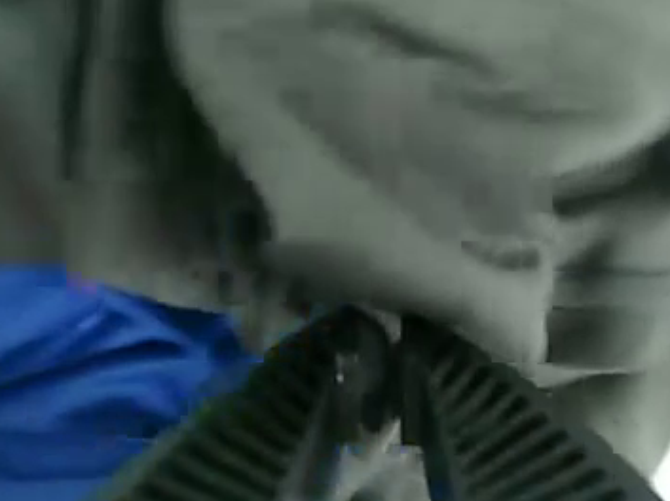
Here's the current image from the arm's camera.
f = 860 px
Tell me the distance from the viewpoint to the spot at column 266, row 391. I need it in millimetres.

~109 mm

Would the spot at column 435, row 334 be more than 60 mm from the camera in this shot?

yes

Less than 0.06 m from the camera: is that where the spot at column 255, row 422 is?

no

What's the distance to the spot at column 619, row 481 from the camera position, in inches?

~3.5 in

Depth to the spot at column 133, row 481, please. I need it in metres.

~0.094 m

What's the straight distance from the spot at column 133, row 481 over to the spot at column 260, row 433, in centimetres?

~1.5 cm

